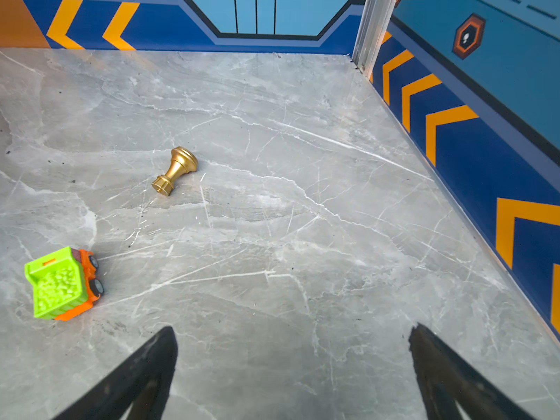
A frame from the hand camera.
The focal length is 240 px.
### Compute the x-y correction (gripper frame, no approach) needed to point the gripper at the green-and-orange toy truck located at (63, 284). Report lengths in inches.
Left by 6.0 in and down by 1.1 in

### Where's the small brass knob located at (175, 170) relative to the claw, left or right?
Left

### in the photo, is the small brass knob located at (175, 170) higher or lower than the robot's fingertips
Higher

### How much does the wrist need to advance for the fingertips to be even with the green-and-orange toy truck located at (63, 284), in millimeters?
57 mm

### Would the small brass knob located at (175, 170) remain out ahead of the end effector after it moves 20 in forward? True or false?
False

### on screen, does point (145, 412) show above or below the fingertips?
Below

